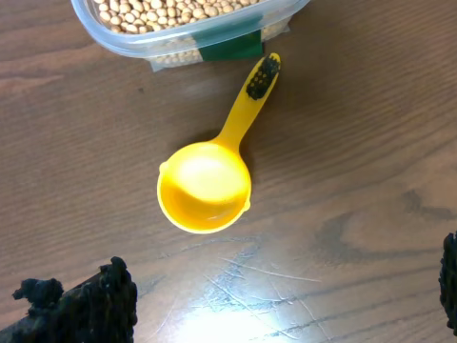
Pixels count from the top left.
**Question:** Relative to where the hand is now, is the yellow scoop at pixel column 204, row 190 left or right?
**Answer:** Left.

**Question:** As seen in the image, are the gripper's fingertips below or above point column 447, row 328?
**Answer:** Above.

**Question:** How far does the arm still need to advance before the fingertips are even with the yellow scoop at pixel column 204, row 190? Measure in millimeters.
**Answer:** Around 129 millimeters.

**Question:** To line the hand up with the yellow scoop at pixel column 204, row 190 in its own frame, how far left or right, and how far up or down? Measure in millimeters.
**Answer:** 54 millimeters left and 37 millimeters down.

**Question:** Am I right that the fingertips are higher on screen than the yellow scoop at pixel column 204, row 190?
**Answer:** No.

